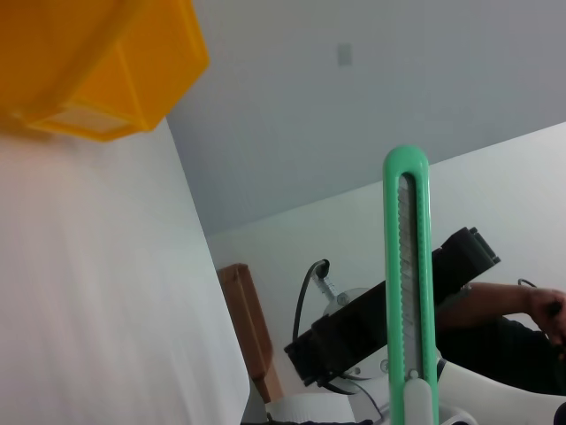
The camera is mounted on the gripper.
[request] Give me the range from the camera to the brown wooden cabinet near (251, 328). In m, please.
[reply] approximately 2.470 metres
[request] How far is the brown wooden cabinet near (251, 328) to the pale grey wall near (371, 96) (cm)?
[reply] approximately 182.2 centimetres
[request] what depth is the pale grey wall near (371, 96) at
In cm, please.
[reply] approximately 80.4 centimetres
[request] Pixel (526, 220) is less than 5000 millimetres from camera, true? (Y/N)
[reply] Y
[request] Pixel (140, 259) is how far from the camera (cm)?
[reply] approximately 48.3 centimetres
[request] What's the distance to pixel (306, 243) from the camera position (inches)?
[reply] approximately 104.9 inches
